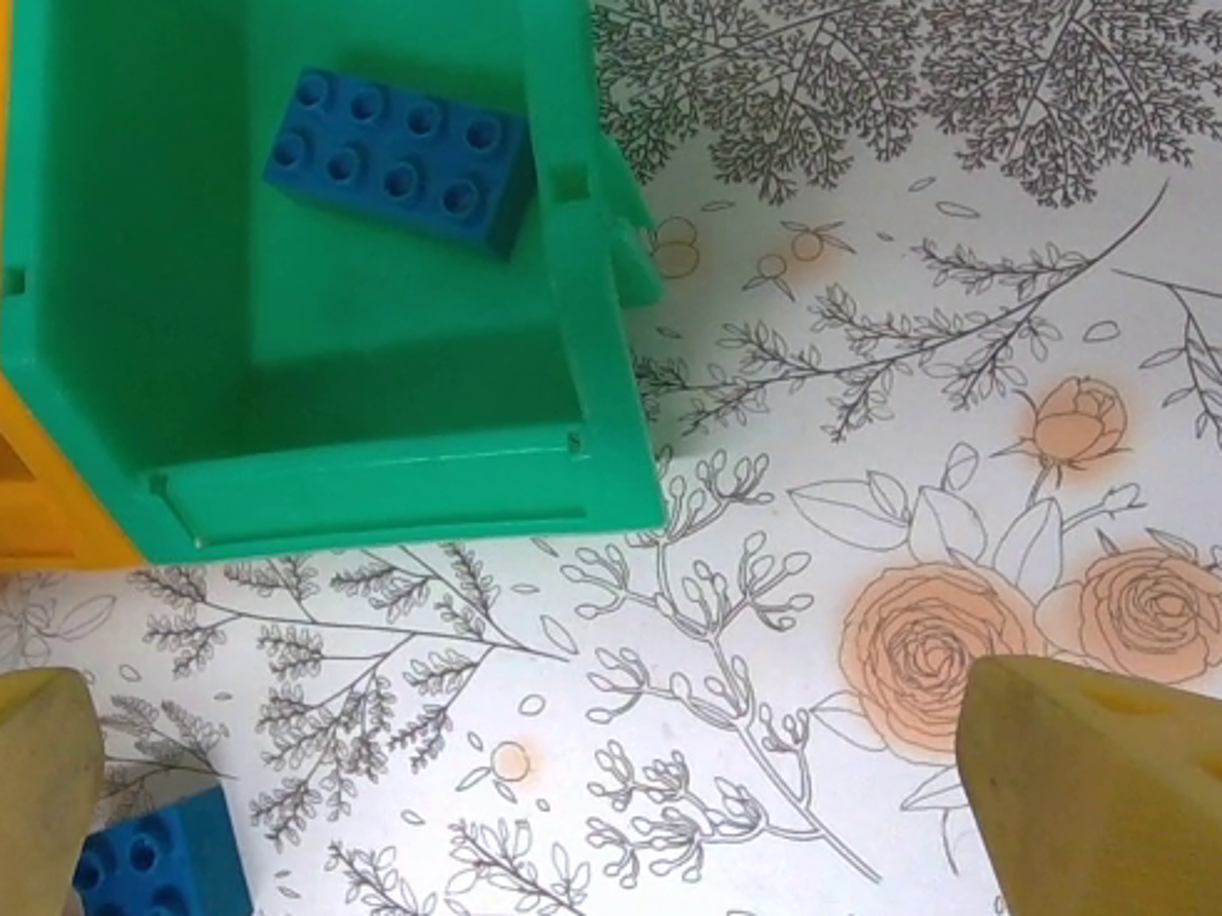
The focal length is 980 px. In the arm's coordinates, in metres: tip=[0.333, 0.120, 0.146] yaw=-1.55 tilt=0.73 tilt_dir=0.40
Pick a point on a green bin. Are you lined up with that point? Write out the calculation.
Green bin: pixel (387, 489)
Spot straight below the gripper: (711, 624)
Gap right in the picture: about -0.059 m
Gap up in the picture: about 0.029 m
Picture right, in the arm's axes = (cos(yaw), sin(yaw)) = (cos(-1.55), sin(-1.55)) = (0.021, -1.000)
Picture up, in the arm's axes = (-sin(yaw), cos(yaw)) = (1.000, 0.021)
Move = gap right * picture right + gap up * picture up = -0.059 * (0.021, -1.000) + 0.029 * (1.000, 0.021) = (0.028, 0.060) m
New position = tip + move = (0.333, 0.120) + (0.028, 0.060) = (0.361, 0.180) m
Length of the move = sqrt(0.028^2 + 0.060^2) = 0.066 m
Lined up (within 0.02 m)? 0.066 >= 0.02, so no
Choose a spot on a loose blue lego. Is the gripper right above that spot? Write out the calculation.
Loose blue lego: pixel (163, 874)
Spot straight below the gripper: (711, 624)
Gap right in the picture: about -0.127 m
Gap up in the picture: about -0.055 m
Picture right, in the arm's axes = (cos(yaw), sin(yaw)) = (cos(-1.55), sin(-1.55)) = (0.021, -1.000)
Picture up, in the arm's axes = (-sin(yaw), cos(yaw)) = (1.000, 0.021)
Move = gap right * picture right + gap up * picture up = -0.127 * (0.021, -1.000) + (-0.055) * (1.000, 0.021) = (-0.058, 0.126) m
New position = tip + move = (0.333, 0.120) + (-0.058, 0.126) = (0.275, 0.246) m
Length of the move = sqrt((-0.058)^2 + 0.126^2) = 0.139 m
Lined up (within 0.02 m)? 0.139 >= 0.02, so no
